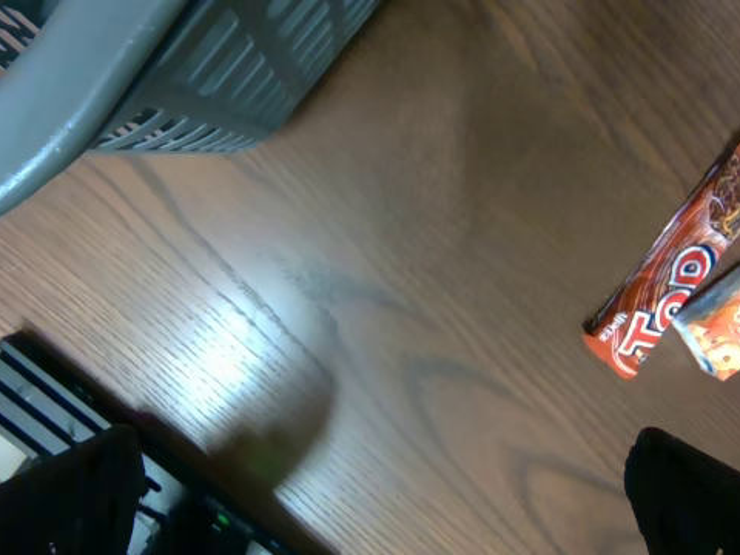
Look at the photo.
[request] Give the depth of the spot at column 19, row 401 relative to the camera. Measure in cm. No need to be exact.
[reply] 37 centimeters
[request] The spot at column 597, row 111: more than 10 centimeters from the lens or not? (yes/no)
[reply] yes
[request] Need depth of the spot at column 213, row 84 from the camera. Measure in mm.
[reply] 195 millimeters
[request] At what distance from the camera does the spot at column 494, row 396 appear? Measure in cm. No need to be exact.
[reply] 37 centimeters
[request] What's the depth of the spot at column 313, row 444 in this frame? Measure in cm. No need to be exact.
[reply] 38 centimeters
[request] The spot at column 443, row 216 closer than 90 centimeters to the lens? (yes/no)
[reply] yes
